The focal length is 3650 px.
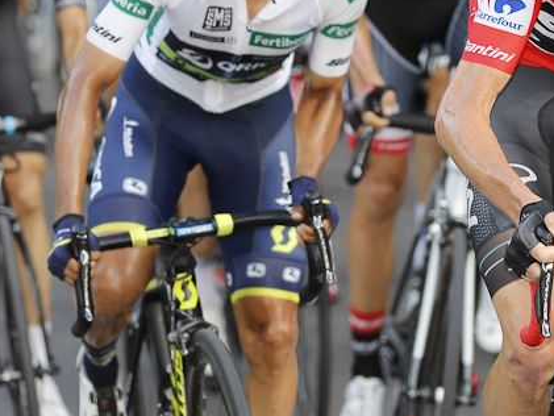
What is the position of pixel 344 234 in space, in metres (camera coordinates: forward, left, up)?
(18.78, -0.35, -0.14)

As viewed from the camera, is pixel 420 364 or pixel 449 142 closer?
pixel 449 142

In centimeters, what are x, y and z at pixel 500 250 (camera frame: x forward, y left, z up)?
(909, -56, -11)

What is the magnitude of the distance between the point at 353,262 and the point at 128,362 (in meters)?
2.22

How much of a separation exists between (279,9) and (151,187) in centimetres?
76

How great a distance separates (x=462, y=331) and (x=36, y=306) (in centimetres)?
185

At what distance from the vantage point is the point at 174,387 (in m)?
9.93

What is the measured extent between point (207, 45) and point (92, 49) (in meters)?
0.48

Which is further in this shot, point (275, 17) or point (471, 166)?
point (275, 17)

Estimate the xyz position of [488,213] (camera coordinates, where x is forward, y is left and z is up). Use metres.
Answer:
(9.32, -0.54, -0.02)

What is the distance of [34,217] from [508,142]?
447 centimetres

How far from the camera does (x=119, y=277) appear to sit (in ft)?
34.7

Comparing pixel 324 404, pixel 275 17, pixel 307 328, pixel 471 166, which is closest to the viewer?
pixel 471 166

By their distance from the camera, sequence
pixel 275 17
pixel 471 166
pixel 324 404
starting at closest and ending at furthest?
pixel 471 166 < pixel 275 17 < pixel 324 404

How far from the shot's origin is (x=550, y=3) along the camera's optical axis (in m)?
9.32

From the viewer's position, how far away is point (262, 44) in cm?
1045

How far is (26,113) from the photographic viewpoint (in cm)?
1397

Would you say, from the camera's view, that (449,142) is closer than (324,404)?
Yes

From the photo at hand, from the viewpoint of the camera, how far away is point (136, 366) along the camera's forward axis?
1122 centimetres

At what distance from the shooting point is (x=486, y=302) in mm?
14283

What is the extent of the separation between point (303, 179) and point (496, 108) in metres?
0.55

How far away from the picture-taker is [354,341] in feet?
43.6

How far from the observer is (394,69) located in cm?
1373
